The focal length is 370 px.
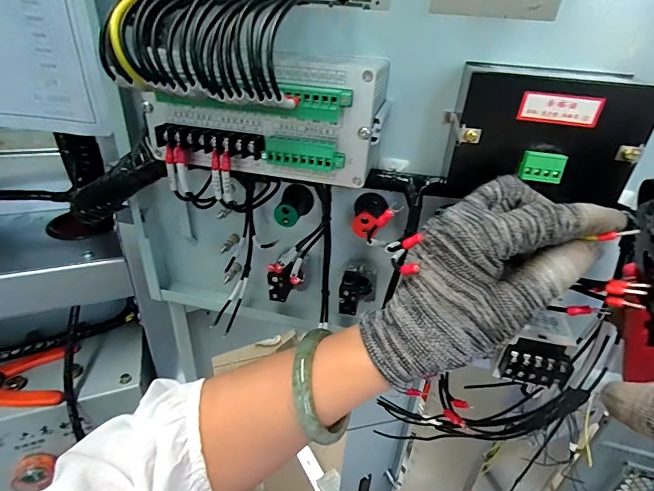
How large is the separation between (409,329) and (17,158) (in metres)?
0.474

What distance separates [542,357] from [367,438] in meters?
0.731

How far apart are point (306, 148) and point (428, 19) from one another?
0.124 meters

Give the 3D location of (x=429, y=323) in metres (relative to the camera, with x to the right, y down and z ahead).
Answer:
(0.055, 0.042, 0.200)

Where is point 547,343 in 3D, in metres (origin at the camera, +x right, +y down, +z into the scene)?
(0.157, 0.069, 0.266)

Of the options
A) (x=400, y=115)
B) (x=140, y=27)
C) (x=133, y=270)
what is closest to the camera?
(x=140, y=27)

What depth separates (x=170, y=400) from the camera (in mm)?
250

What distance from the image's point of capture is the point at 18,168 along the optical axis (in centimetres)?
43.7

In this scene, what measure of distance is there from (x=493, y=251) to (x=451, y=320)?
0.041 m

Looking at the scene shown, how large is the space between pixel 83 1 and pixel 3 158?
24.6 centimetres

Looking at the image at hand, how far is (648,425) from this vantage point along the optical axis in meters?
0.165

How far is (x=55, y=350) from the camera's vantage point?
1.603 feet

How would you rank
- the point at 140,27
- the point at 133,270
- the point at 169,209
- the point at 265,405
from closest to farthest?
the point at 140,27, the point at 265,405, the point at 169,209, the point at 133,270

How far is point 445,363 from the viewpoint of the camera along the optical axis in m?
0.204

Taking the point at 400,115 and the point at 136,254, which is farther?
the point at 136,254

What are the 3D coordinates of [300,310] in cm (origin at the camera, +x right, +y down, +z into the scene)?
(-2.8, 6.8, 39.5)

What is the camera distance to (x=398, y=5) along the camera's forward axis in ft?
0.806

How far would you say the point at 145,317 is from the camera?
1.532 ft

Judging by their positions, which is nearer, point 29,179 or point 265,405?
point 265,405

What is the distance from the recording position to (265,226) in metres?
0.362

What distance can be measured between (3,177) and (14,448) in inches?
12.43

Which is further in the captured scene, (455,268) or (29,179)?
(29,179)

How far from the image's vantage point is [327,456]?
1715 mm
